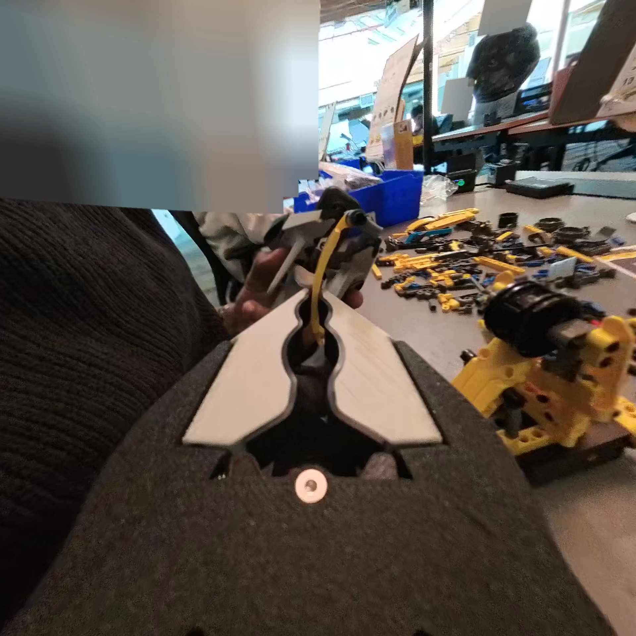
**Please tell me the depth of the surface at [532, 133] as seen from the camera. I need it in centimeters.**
Somewhere near 195.0 cm.

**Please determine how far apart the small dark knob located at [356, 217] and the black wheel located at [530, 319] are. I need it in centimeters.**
The distance is about 8.6 cm.

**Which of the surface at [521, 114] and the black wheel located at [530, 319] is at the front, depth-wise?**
The black wheel located at [530, 319], it seems.

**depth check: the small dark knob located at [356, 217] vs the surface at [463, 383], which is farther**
That's the surface at [463, 383].

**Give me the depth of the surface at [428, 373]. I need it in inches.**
That's 3.3 in.

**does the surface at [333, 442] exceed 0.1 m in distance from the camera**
Yes

